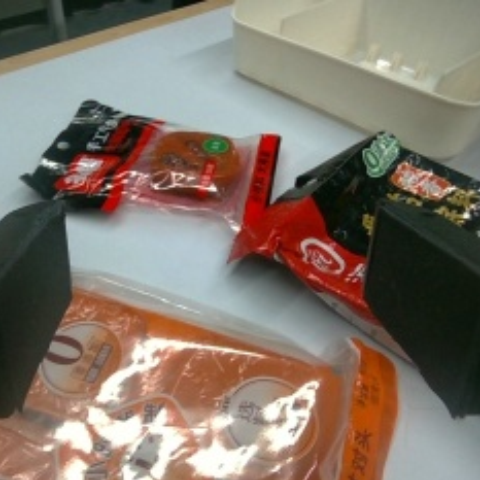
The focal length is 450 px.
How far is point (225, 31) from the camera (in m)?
0.498
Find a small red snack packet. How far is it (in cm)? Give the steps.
Pixel: (122, 159)
Opposite edges: (50, 148), (271, 188)
Size in pixels = √((271 - 50)² + (188 - 148)²) = 225 px
Physical size ≈ 15.4 cm
Depth = focal length · physical size / size in pixels = 450 · 15.4 / 225 = 30.8 cm
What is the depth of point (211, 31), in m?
0.497
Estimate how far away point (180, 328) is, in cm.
20.8
